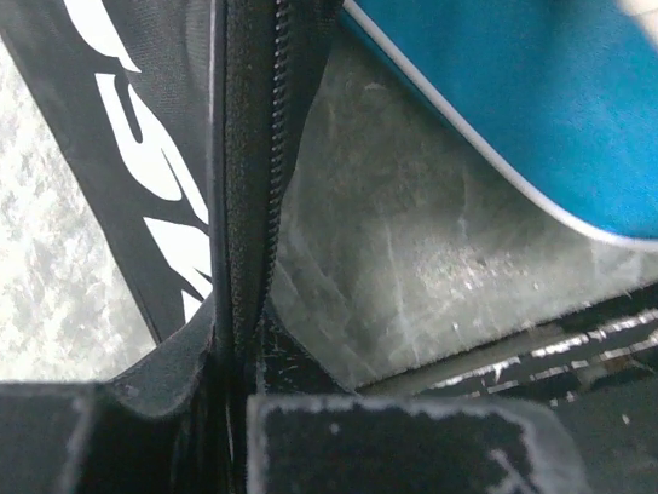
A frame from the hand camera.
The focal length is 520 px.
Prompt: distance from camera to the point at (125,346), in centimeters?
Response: Maybe 25.1 centimeters.

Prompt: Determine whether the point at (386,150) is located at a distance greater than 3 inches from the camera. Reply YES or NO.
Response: YES.

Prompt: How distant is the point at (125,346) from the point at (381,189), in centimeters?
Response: Looks like 15.7 centimeters.

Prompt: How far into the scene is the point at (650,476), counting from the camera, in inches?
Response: About 7.0 inches from the camera.

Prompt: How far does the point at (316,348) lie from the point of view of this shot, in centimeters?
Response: The point at (316,348) sits about 20.7 centimeters away.

